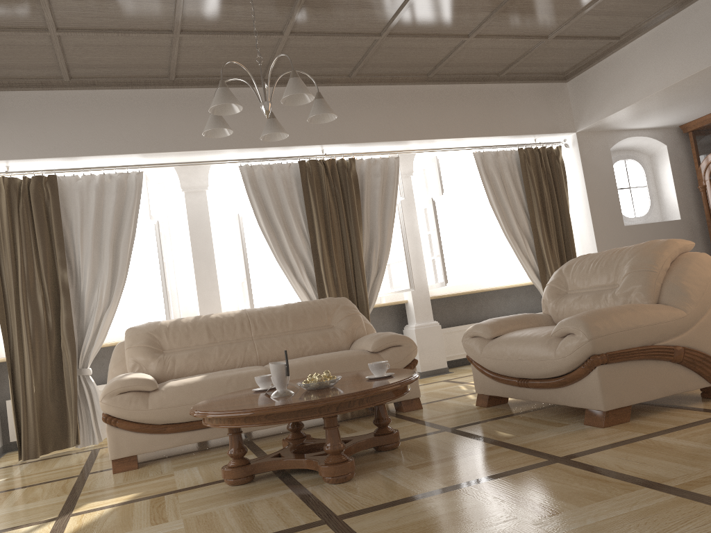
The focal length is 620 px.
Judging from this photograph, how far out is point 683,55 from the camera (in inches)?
206

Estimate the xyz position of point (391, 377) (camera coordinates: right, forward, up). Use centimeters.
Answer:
(18, 301, -54)

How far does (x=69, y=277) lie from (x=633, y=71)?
17.5ft

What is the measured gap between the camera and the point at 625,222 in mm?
6948

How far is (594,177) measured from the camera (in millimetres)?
6573

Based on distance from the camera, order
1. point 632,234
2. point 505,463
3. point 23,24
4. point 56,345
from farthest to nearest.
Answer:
point 632,234 → point 56,345 → point 23,24 → point 505,463

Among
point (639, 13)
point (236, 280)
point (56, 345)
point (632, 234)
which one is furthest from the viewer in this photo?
point (632, 234)

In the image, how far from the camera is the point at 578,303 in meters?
3.81

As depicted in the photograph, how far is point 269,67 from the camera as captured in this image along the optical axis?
5176mm

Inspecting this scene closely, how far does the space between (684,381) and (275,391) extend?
2.09 metres

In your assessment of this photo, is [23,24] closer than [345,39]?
Yes

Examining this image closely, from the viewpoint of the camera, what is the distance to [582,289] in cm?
390

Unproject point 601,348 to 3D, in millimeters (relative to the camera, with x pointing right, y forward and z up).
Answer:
(1205, 3015, -399)

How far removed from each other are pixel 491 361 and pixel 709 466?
5.51 feet

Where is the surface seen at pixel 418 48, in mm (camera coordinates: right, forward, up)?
(540, 5290, 1870)

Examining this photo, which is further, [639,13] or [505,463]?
[639,13]

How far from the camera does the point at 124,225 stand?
5.16 meters

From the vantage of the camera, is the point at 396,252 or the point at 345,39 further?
the point at 396,252

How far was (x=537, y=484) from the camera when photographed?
2285 mm

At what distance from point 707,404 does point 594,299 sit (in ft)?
2.70

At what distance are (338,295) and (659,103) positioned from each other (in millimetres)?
3606

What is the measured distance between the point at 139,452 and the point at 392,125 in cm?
367

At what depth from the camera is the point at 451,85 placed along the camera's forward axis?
6.14 m
